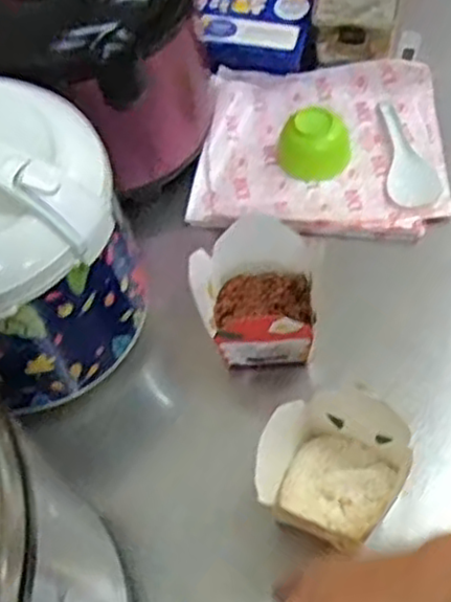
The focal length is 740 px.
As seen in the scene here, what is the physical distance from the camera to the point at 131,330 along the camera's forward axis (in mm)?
765

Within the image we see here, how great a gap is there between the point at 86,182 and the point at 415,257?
38.7cm

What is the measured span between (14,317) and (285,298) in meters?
0.28

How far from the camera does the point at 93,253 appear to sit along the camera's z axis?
64.4 centimetres

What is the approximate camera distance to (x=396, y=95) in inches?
37.54

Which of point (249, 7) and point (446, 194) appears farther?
point (249, 7)

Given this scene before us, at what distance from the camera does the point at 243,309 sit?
77.0cm

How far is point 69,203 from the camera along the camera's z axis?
2.052 feet

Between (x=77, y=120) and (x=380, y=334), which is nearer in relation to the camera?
(x=77, y=120)

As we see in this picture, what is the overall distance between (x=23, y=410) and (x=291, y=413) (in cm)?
26.6

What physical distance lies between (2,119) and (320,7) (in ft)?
1.54

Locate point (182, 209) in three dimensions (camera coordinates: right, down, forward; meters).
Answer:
(-0.048, -0.103, 0.895)

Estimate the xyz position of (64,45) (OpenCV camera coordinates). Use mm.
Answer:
(-153, -243, 778)

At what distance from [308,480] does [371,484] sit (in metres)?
0.06

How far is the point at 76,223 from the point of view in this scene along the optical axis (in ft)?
2.05

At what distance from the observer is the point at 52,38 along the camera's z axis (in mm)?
798

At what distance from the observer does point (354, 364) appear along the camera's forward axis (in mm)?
785

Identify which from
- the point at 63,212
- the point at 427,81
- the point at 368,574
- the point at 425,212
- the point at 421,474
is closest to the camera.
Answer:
the point at 368,574

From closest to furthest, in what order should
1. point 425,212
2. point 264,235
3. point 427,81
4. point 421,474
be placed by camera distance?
point 421,474 < point 264,235 < point 425,212 < point 427,81

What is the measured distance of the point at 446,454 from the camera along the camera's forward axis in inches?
27.36

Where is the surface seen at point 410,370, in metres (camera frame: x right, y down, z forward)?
(0.201, 0.075, 0.781)

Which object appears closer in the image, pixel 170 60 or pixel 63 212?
pixel 63 212

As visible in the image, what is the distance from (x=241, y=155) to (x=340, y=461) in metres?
0.43
